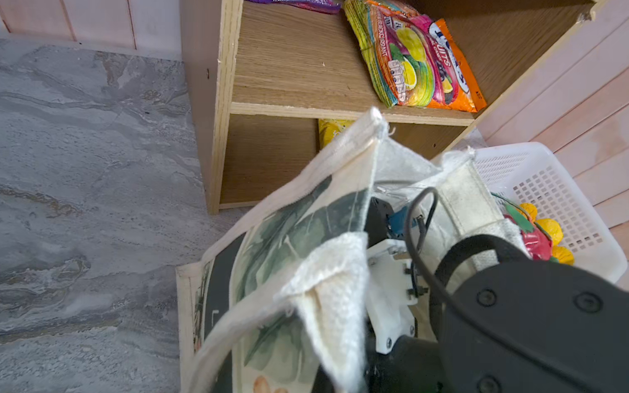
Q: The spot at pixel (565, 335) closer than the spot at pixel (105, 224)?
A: yes
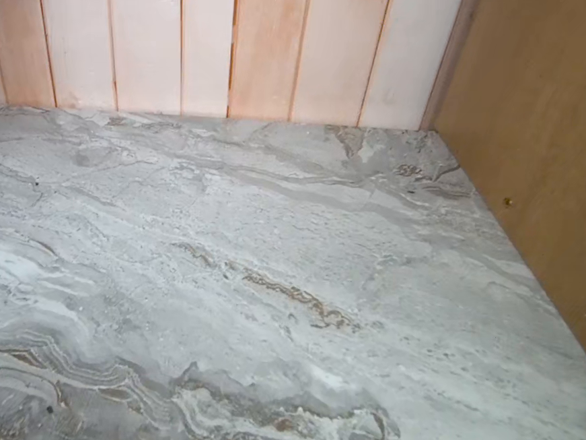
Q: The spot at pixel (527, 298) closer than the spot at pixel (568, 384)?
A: no
